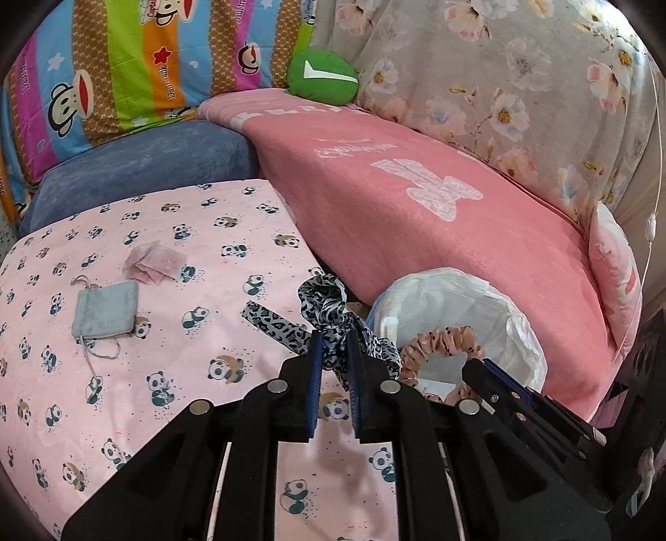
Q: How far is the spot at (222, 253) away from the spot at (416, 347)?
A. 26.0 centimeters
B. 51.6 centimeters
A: A
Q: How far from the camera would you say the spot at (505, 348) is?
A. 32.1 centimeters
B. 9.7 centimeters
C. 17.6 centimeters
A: A
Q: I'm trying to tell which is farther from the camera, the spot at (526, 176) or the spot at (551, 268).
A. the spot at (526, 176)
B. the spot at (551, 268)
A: A
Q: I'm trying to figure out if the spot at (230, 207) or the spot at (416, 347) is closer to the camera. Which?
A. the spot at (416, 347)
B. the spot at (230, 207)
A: A
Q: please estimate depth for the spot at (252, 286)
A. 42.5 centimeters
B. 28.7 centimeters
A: B
